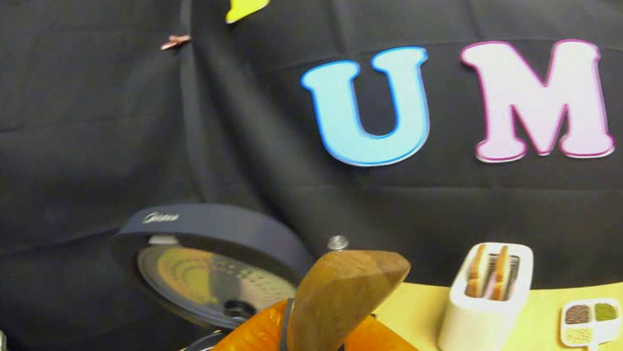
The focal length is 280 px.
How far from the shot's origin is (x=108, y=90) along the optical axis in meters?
0.806

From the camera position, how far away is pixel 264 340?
93 mm

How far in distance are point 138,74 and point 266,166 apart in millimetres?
715

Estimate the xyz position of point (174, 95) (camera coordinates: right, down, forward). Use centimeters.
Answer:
(-60.2, -39.9, 107.1)

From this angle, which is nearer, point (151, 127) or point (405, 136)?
point (405, 136)

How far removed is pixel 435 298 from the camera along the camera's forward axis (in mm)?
571

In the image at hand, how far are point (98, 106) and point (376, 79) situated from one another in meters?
0.963

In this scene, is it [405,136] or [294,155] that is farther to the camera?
[294,155]

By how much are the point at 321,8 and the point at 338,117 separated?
0.422 metres

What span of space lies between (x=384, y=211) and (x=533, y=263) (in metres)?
0.452

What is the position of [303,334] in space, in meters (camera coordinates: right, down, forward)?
(-0.003, 0.063, 0.083)

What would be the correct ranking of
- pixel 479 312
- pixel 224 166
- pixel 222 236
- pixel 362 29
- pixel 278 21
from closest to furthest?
pixel 222 236 → pixel 479 312 → pixel 362 29 → pixel 278 21 → pixel 224 166

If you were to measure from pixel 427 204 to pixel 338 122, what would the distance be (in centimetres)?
33.5

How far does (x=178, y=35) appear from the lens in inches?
41.26

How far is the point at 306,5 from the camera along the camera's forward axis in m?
0.750

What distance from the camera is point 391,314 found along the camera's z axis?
55.7cm

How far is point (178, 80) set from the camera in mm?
1089

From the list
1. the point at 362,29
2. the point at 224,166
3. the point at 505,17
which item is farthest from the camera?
the point at 224,166

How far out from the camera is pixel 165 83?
1031 millimetres

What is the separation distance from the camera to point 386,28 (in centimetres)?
59.8

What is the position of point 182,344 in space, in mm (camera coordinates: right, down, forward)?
(-587, 873, 941)

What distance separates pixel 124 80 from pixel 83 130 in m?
0.290
